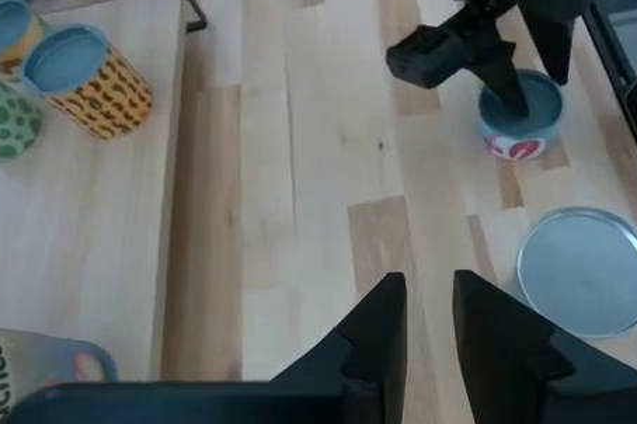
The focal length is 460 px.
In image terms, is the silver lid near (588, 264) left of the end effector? No
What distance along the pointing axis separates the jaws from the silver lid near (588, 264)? 107 mm
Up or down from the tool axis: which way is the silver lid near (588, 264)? Down
